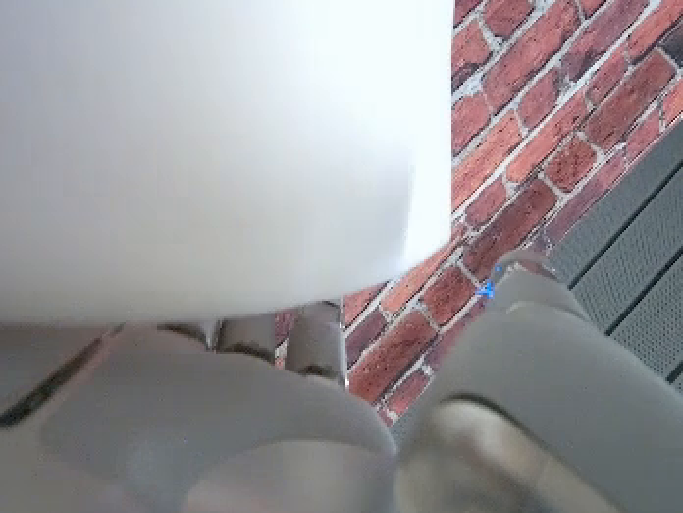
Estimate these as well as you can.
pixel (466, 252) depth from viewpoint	74.3 cm
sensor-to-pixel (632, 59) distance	77.0 cm
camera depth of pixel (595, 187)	78.8 cm
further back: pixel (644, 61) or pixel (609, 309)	pixel (609, 309)
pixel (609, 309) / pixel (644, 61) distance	81.8 cm
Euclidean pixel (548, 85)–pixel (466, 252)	26.3 cm
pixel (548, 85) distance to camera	70.6 cm
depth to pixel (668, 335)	131.5 cm
